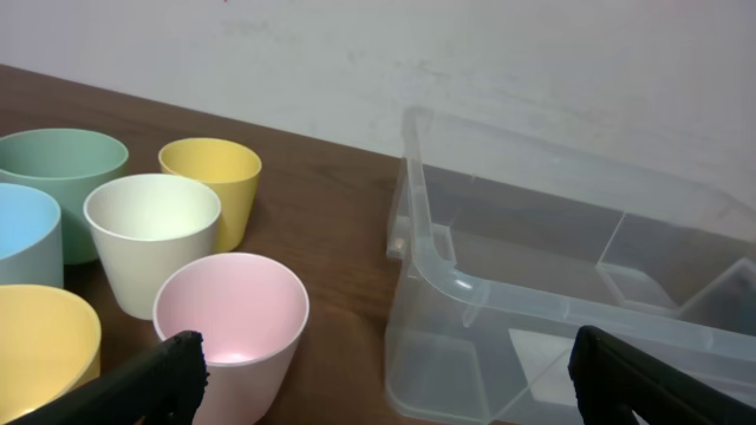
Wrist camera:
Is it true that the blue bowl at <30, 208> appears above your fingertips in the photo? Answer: Yes
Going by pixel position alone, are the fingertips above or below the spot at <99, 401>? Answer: Above
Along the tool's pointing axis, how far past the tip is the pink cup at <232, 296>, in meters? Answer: About 0.119m
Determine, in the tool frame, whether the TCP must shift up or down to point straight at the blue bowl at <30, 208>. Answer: Down
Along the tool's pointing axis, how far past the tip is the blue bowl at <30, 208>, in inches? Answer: About 5.4in
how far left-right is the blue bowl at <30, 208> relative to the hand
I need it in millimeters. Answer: 213mm left
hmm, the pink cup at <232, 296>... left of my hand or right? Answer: Left
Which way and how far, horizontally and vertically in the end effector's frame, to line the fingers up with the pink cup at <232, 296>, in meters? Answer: 0.092m left, 0.079m down
